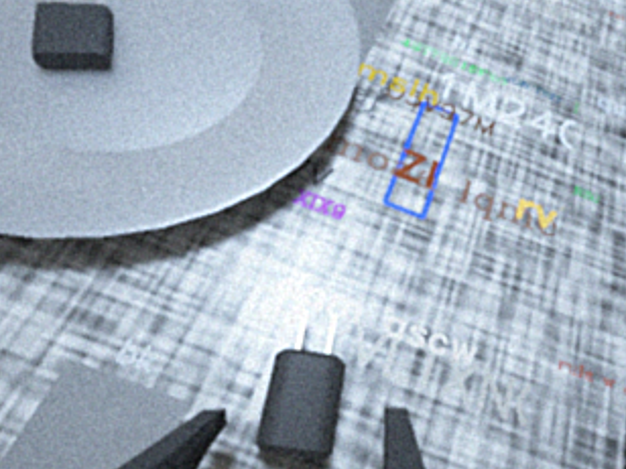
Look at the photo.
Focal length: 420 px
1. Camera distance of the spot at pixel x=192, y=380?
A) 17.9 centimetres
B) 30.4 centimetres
A)
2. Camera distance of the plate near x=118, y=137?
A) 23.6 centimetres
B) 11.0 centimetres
A)
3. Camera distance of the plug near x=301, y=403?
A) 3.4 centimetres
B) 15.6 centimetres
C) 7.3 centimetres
B)
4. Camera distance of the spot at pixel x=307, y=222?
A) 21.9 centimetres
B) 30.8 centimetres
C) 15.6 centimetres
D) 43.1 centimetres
A)
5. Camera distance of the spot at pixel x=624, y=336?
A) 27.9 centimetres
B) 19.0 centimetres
B)
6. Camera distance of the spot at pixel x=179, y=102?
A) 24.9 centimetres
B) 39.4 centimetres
A)
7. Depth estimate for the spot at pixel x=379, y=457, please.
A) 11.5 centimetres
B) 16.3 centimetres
B)
